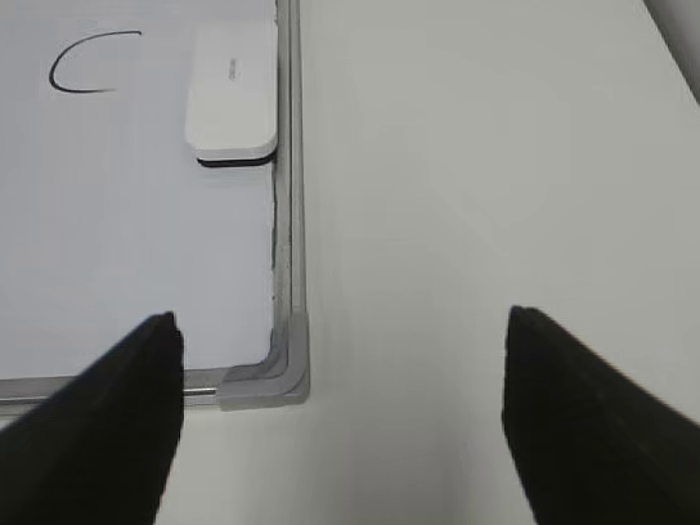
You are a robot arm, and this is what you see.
Please report the distance between the lens and point (63, 405).
8.6 cm

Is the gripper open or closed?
It is open.

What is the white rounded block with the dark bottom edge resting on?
It is resting on the whiteboard, next to the right side of its frame.

Which is the more faraway one, point (664, 385) or point (170, 203)?
point (170, 203)

What's the camera depth reading for the silver-framed white dry-erase blackboard near (291, 130)?
44.2 cm

distance camera the white rounded plastic eraser near (236, 88)
42.6 cm

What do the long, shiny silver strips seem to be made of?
Metal

